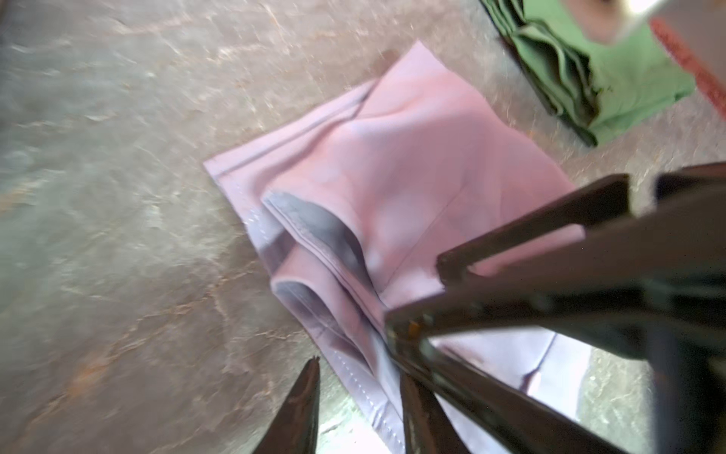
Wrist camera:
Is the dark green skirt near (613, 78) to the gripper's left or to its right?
right
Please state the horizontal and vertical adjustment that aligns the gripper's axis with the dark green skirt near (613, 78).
right 26.1 cm; up 9.6 cm
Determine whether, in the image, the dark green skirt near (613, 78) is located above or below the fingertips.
above
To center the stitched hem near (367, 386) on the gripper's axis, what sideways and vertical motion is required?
right 0.4 cm; down 5.6 cm
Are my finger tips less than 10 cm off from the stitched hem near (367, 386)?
yes
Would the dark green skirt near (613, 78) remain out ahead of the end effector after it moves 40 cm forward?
no
